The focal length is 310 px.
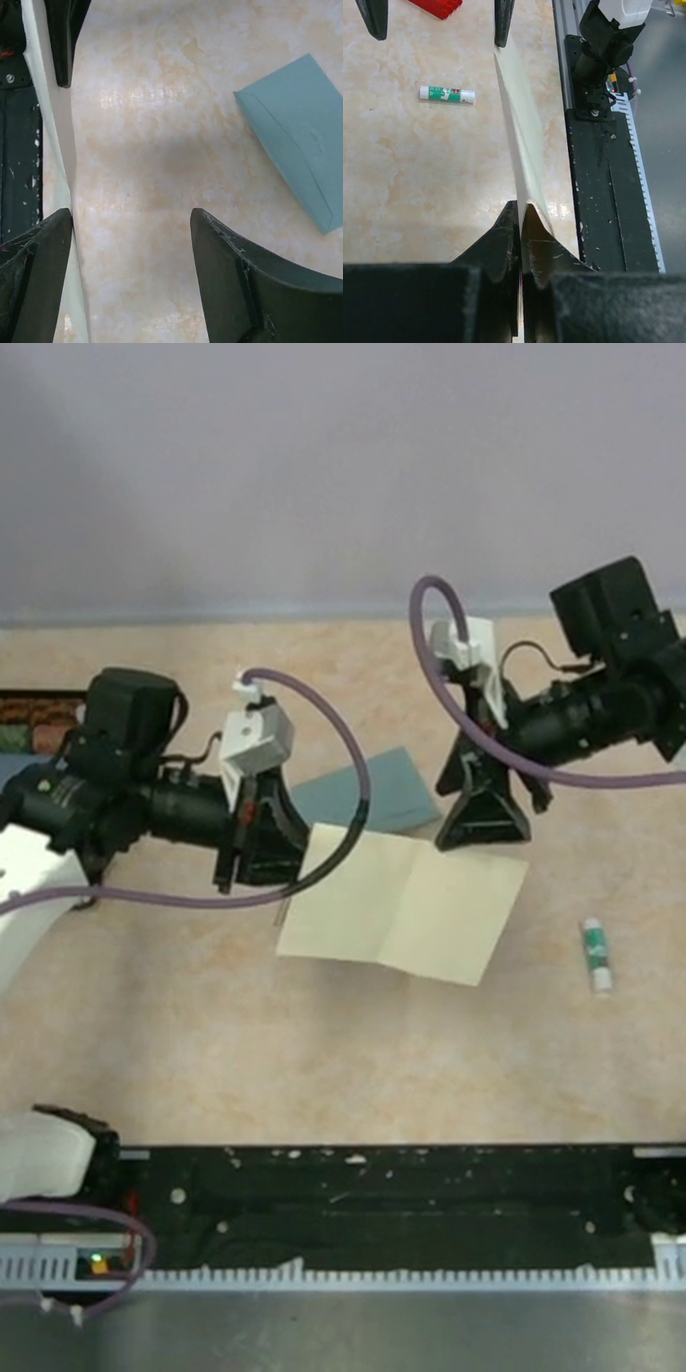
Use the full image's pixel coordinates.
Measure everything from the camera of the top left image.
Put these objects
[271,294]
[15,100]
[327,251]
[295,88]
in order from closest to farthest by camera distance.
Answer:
[271,294]
[327,251]
[295,88]
[15,100]

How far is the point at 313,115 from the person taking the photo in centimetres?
43.3

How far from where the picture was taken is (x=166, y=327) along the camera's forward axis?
404 millimetres

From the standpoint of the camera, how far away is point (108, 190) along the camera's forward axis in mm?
444

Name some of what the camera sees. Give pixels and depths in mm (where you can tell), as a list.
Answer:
- envelope (322, 142): 426 mm
- sheet (54, 142)

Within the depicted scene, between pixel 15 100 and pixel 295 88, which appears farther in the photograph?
pixel 15 100

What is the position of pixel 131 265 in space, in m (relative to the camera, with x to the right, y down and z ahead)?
(-0.057, 0.130, 0.423)

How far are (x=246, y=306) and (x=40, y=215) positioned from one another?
430 mm

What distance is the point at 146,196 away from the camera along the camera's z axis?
0.44 meters

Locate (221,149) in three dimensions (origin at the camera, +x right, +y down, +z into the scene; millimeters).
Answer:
(67, -31, 438)

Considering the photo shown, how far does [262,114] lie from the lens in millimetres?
440

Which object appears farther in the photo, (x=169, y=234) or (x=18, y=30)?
(x=18, y=30)

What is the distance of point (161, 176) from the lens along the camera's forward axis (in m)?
0.44

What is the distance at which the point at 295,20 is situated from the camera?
18.11 inches

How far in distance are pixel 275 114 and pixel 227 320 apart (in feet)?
1.27

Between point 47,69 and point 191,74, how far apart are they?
334 millimetres

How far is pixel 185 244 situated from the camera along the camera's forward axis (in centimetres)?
42.0

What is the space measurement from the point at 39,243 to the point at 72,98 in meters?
0.42
